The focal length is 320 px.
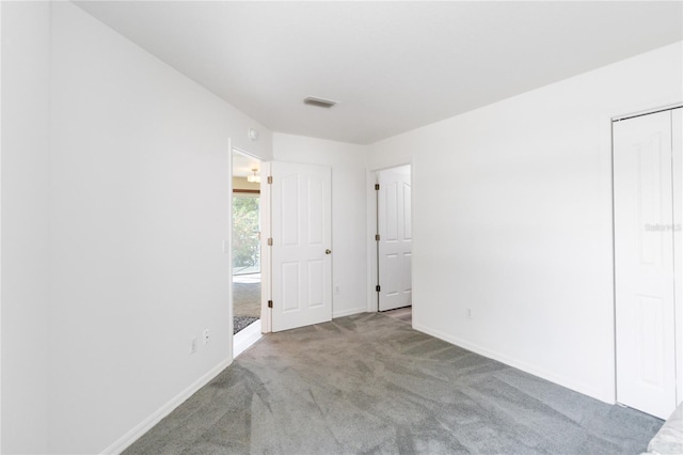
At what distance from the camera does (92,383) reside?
1.69 meters

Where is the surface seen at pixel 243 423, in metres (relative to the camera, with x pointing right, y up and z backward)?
(-0.64, -1.29, -2.10)

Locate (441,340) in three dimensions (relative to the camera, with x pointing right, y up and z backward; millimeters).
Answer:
(1110, -1252, -3549)

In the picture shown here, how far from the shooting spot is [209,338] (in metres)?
2.73

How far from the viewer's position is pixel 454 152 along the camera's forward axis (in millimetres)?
3422

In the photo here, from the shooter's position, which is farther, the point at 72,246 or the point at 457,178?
the point at 457,178

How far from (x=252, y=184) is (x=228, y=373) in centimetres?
587

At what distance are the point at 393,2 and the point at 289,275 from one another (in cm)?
306

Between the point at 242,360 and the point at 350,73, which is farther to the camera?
the point at 242,360

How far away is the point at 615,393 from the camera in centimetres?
229

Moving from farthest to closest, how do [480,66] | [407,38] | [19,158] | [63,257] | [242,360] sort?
[242,360] > [480,66] > [407,38] > [63,257] > [19,158]

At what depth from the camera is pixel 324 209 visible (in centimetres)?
429

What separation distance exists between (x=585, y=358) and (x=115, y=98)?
3651 millimetres

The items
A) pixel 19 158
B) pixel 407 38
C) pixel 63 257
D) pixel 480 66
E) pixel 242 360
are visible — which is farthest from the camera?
pixel 242 360

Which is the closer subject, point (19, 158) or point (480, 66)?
point (19, 158)

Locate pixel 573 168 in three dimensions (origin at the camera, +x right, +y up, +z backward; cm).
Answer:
(181, 46, -248)

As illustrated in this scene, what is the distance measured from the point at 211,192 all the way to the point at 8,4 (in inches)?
67.9

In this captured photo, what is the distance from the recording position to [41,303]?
1404 millimetres

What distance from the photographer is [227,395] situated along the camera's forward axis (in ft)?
8.02

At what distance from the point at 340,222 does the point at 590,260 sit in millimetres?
2832

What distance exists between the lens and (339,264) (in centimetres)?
446

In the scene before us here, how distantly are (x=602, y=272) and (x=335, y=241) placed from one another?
289 cm

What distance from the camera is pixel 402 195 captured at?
500cm
